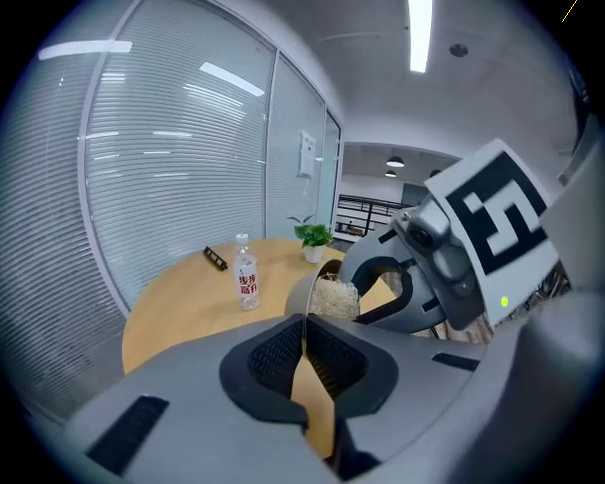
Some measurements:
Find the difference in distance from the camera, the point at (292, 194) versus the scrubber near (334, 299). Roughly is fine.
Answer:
136 cm.
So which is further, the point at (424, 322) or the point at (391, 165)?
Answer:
The point at (391, 165).
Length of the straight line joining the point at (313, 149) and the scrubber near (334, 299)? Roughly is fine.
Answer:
194 cm.
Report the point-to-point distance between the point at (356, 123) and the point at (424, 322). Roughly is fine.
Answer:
348 cm.
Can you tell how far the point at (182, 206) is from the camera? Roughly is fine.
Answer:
59 cm.
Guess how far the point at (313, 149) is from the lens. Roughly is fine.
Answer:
161 cm.
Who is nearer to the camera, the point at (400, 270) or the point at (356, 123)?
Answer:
The point at (400, 270).
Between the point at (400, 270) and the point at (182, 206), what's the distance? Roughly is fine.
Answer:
87 cm.
